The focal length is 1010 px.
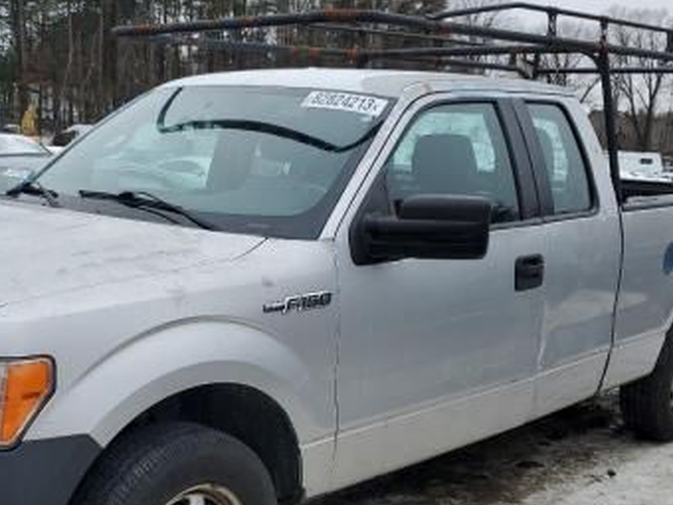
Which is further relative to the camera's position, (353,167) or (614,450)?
(614,450)

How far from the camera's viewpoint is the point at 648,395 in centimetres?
578

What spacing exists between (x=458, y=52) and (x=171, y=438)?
11.5 ft

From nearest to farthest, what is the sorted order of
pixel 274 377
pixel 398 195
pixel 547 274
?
pixel 274 377, pixel 398 195, pixel 547 274

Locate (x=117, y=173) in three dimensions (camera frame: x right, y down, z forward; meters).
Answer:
(-0.86, -0.31, 3.93)

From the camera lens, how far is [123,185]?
3812 millimetres

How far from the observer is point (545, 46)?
491 cm

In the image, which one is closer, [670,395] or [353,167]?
[353,167]

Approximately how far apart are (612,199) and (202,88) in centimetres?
206

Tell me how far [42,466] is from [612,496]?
11.1 feet

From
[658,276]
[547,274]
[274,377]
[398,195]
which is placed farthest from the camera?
[658,276]

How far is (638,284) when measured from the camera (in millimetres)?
5251

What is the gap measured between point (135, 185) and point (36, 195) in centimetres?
44

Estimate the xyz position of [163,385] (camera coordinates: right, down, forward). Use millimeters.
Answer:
(-484, 370, 2774)

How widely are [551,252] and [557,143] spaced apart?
606mm

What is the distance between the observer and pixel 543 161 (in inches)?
182

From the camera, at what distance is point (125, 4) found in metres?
59.5

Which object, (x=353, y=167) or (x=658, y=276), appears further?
(x=658, y=276)

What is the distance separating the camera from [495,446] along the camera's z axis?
577 cm

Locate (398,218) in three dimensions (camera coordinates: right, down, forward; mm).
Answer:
(205, -110, 3434)

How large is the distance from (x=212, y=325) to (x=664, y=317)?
340 centimetres

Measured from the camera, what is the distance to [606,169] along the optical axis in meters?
5.08

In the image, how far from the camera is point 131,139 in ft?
13.6
